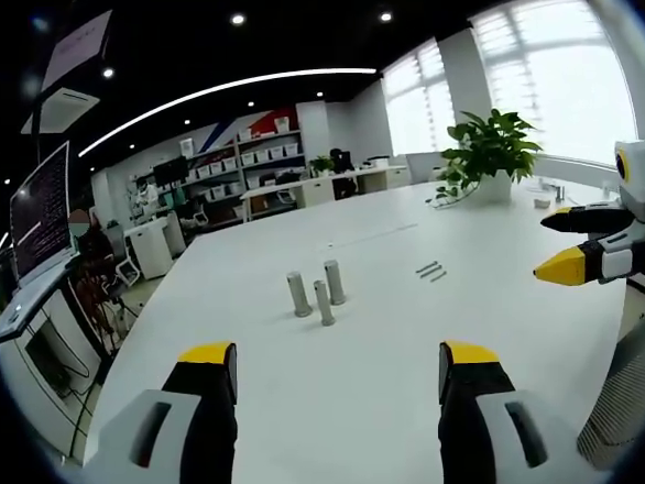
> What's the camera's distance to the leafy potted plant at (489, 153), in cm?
Roughly 61.6 cm.
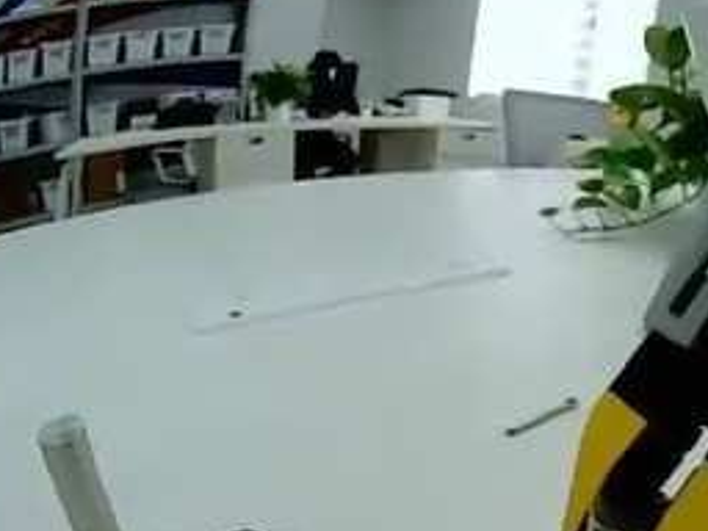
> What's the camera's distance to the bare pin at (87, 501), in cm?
Roughly 18.7 cm.
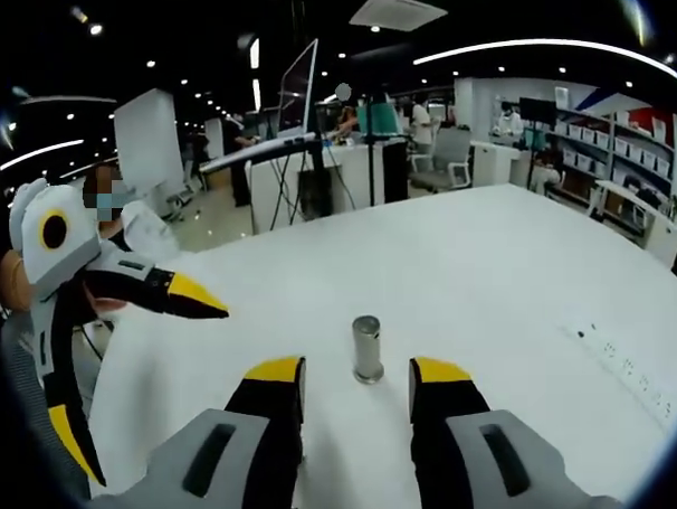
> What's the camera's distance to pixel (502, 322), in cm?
Roughly 20.5 cm.
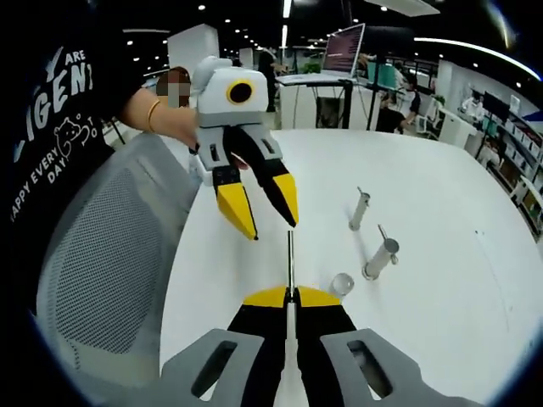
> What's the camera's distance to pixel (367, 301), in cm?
Roughly 17.6 cm.
